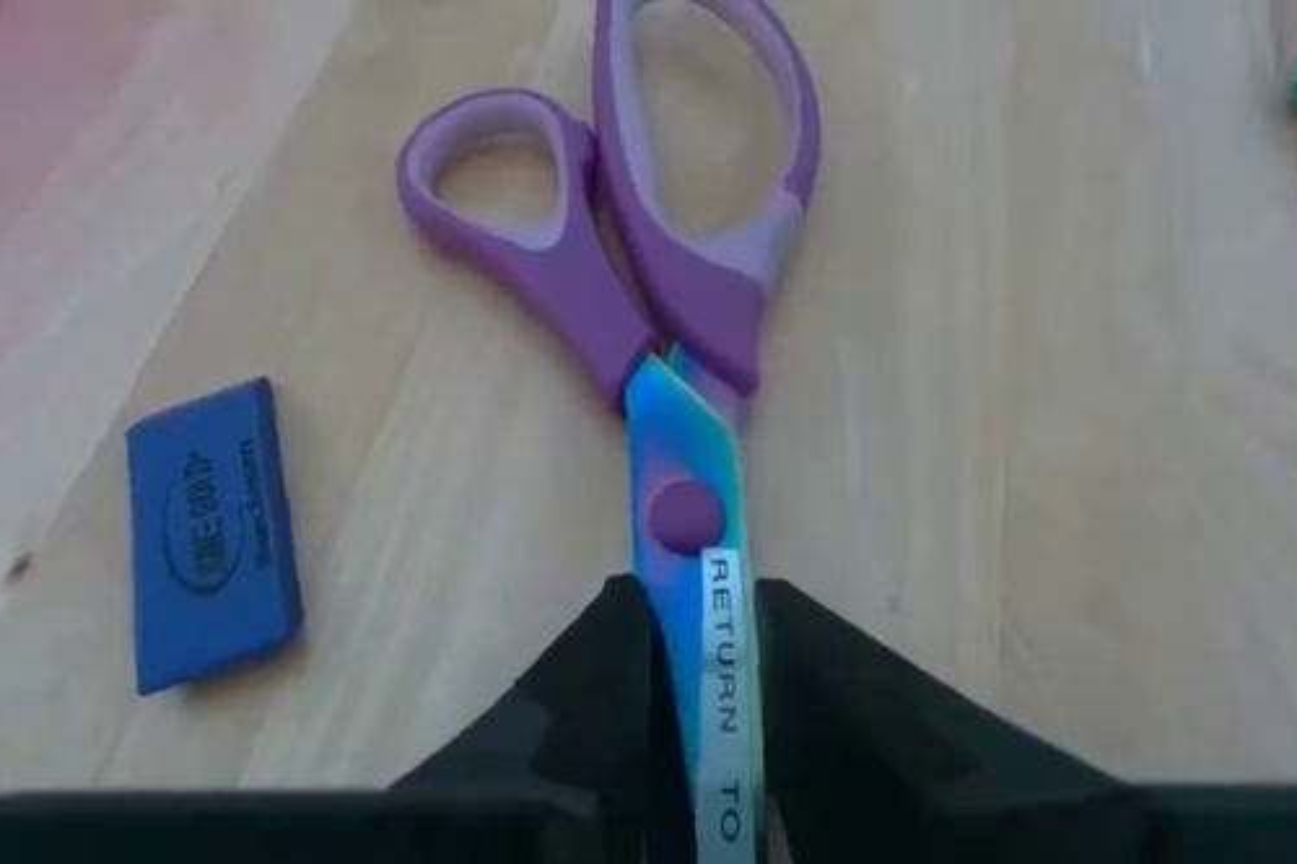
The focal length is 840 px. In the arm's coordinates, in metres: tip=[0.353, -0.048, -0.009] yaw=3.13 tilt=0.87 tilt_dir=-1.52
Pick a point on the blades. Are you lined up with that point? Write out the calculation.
Blades: pixel (706, 688)
Spot straight below the gripper: (707, 620)
Offset right in the picture ~ -0.001 m
Offset up in the picture ~ -0.011 m
Picture right, in the arm's axes = (cos(yaw), sin(yaw)) = (cos(3.13), sin(3.13)) = (-1.000, 0.012)
Picture up, in the arm's axes = (-sin(yaw), cos(yaw)) = (-0.012, -1.000)
Move = offset right * picture right + offset up * picture up = -0.001 * (-1.000, 0.012) + (-0.011) * (-0.012, -1.000) = (0.001, 0.011) m
New position = tip + move = (0.353, -0.048) + (0.001, 0.011) = (0.354, -0.037) m
Length of the move = sqrt(0.001**2 + 0.011**2) = 0.011 m
Lined up (within 0.02 m)? 0.011 < 0.02, so yes
